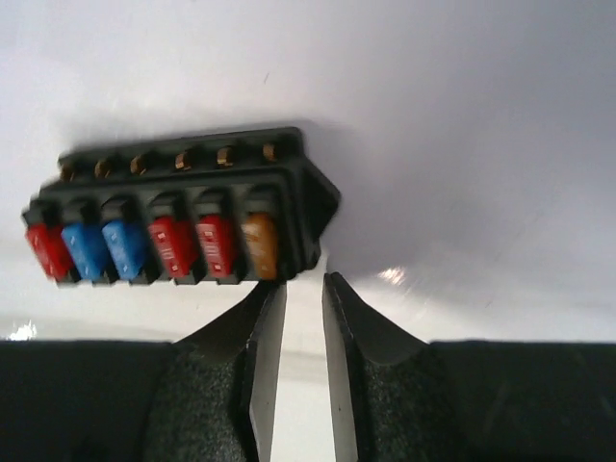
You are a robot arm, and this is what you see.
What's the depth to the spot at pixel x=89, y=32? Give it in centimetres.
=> Maybe 12.6 cm.
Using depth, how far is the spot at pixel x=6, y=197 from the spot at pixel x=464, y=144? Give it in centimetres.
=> Approximately 19.2 cm.
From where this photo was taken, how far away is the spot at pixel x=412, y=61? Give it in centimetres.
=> The spot at pixel x=412, y=61 sits about 11.3 cm away.
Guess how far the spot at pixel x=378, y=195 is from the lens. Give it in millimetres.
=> 135 mm, roughly.
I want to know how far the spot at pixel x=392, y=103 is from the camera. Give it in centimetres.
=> 12.0 cm or so.
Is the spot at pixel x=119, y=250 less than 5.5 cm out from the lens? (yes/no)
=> No
